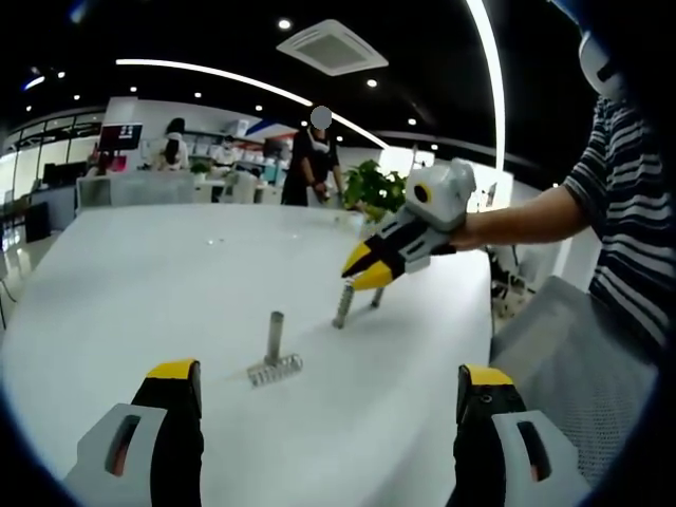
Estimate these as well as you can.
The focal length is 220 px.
When you look at this photo, can you tell me which of the two, the bare pin @ (275,336) or the spot at (195,396), is positioned farther away from the camera that took it?
The bare pin @ (275,336).

Is the spot at (512,312) less than 100 cm away from where the picture was taken?
No.

How far does the spot at (293,271) lie from the point of view of this shot, in centimetres? Roughly is fine.
42 cm.

closer one? the spot at (233,124) / the spot at (200,214)
The spot at (200,214).

